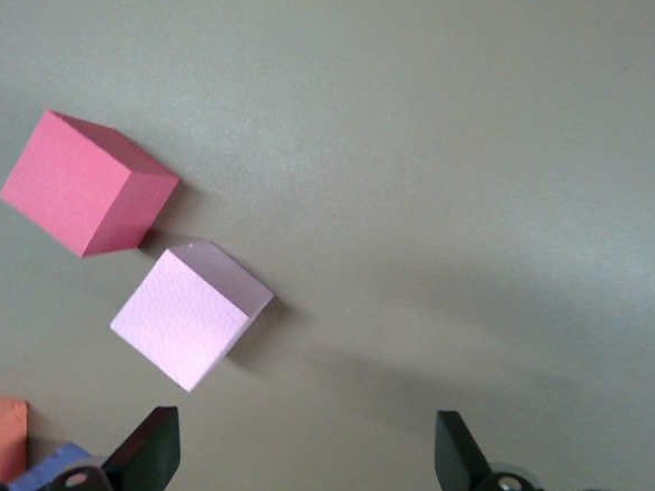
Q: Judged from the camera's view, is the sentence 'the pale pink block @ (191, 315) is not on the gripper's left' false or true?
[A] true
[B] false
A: B
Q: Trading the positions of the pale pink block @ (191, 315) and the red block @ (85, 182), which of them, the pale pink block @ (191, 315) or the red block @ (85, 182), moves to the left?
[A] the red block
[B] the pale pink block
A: B
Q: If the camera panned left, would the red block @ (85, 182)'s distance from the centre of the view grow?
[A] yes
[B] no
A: B
